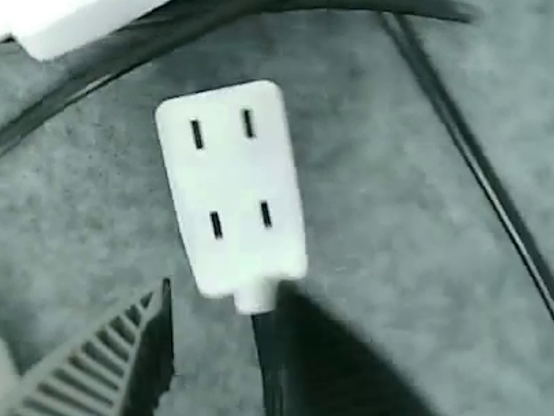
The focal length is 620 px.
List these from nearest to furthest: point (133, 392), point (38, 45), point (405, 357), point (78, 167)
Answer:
point (133, 392) → point (38, 45) → point (78, 167) → point (405, 357)

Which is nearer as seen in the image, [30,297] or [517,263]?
[30,297]

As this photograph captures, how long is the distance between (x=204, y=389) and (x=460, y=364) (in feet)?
0.241

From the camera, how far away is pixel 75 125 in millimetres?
153

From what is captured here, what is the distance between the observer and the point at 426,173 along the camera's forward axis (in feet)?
0.563

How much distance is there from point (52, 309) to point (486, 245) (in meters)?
0.120

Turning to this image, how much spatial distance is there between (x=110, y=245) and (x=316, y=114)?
6.4cm

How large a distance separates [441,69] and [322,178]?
43 mm

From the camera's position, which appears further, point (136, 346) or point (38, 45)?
point (38, 45)

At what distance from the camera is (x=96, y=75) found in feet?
0.468

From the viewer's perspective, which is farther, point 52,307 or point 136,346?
point 52,307

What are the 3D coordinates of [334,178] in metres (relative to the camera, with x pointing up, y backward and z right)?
(0.008, -0.167, 0.015)

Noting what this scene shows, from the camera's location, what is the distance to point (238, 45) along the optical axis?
15.7 centimetres

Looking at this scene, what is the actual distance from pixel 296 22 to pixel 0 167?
8.4 cm

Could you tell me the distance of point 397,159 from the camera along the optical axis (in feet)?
0.556

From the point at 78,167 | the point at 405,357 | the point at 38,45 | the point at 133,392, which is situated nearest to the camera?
the point at 133,392

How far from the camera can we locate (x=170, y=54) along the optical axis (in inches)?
6.06

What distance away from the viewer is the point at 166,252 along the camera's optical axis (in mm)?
162

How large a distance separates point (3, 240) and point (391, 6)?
0.378ft

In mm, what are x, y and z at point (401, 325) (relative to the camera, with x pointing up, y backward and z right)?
(-33, -178, 35)

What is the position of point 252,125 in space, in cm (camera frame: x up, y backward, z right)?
(1.9, -14.1, -0.6)

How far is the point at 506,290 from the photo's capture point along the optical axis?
7.15 inches

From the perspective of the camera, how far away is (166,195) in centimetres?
16.0
